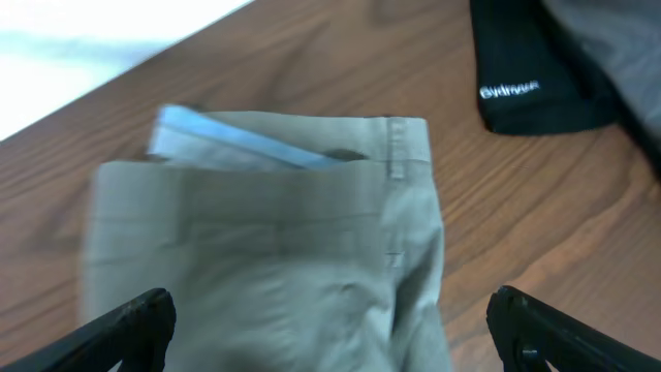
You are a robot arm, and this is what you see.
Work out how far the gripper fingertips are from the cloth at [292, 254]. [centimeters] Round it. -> 12 centimeters.
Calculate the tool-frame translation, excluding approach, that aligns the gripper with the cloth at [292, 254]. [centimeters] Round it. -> 3 centimeters left and 6 centimeters down.
